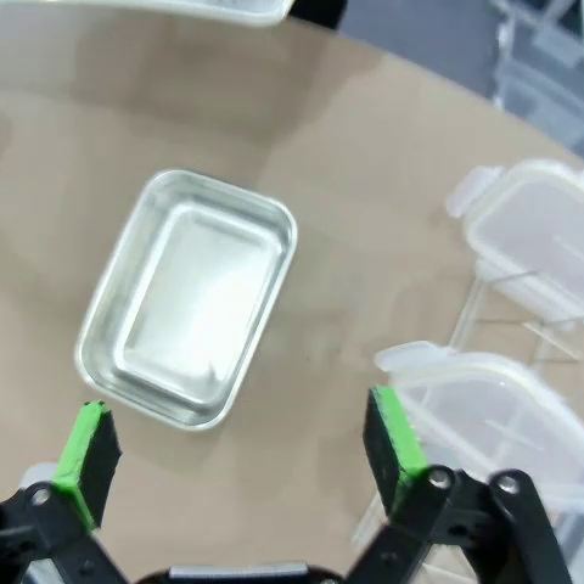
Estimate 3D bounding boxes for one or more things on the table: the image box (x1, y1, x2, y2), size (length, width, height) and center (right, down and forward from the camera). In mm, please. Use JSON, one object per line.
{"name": "rectangular metal container", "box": [75, 170, 297, 431], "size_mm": [198, 135, 36], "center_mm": [-86, 6, 358]}

